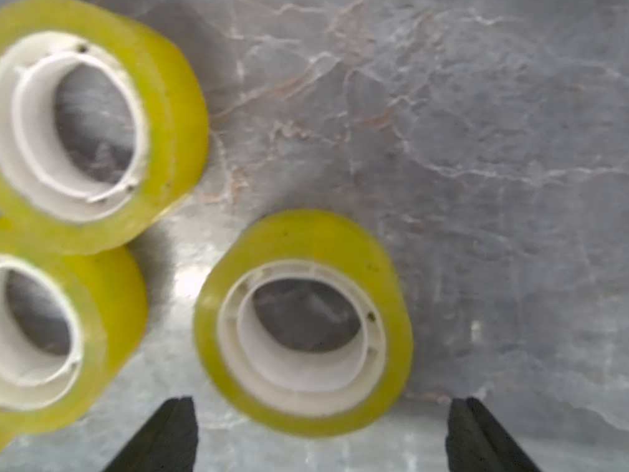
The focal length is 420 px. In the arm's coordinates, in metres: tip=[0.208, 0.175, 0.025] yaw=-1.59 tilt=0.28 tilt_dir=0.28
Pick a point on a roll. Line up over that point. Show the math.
Roll: at (308, 393)
Spot straight below the gripper: (319, 424)
Gap right in the picture ≈ -0.003 m
Gap up in the picture ≈ 0.003 m
Picture right, in the arm's axes = (cos(yaw), sin(yaw)) = (cos(-1.59), sin(-1.59)) = (-0.019, -1.000)
Picture up, in the arm's axes = (-sin(yaw), cos(yaw)) = (1.000, -0.019)
Move = gap right × picture right + gap up × picture up = -0.003 × (-0.019, -1.000) + 0.003 × (1.000, -0.019) = (0.003, 0.003) m
Goal = tip + move = (0.208, 0.175) + (0.003, 0.003) = (0.211, 0.178) m
Length of the move = √(0.003² + 0.003²) = 0.004 m
Lined up already (within 0.02 m)? 0.004 < 0.02, so yes
